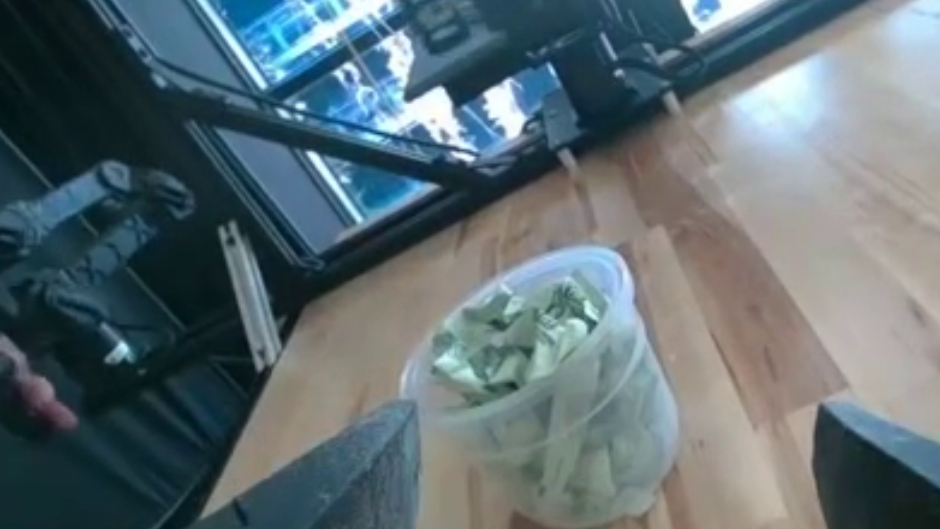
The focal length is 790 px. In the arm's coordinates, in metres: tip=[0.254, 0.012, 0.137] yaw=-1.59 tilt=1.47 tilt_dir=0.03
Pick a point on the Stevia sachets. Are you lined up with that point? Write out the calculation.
Stevia sachets: pixel (522, 333)
Going straight down, the gripper lands: below the image
Offset right in the image ~ -0.065 m
Offset up in the image ~ 0.187 m
Image right, in the arm's axes = (cos(yaw), sin(yaw)) = (cos(-1.59), sin(-1.59)) = (-0.019, -1.000)
Image up, in the arm's axes = (-sin(yaw), cos(yaw)) = (1.000, -0.019)
Move = offset right * image right + offset up * image up = -0.065 * (-0.019, -1.000) + 0.187 * (1.000, -0.019) = (0.188, 0.061) m
Target = tip + move = (0.254, 0.012) + (0.188, 0.061) = (0.442, 0.073) m
Distance to move = sqrt(0.188**2 + 0.061**2) = 0.198 m
Lined up (within 0.02 m)? 0.198 >= 0.02, so no
